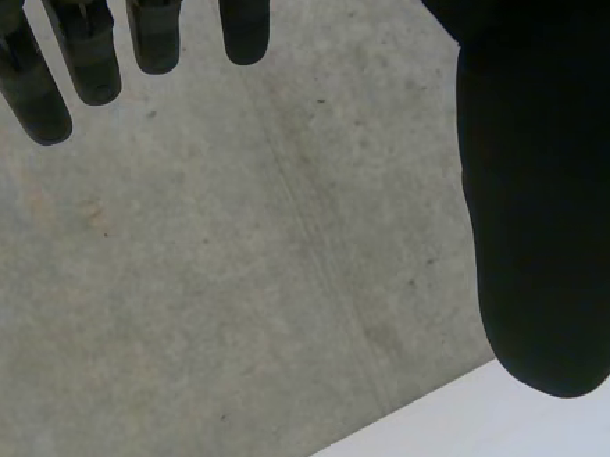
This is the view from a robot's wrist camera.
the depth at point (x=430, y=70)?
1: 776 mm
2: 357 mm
1
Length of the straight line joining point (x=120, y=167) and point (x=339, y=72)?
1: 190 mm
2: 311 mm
2
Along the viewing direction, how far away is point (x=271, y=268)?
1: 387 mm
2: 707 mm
2
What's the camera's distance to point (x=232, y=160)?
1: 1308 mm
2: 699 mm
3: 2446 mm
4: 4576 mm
2
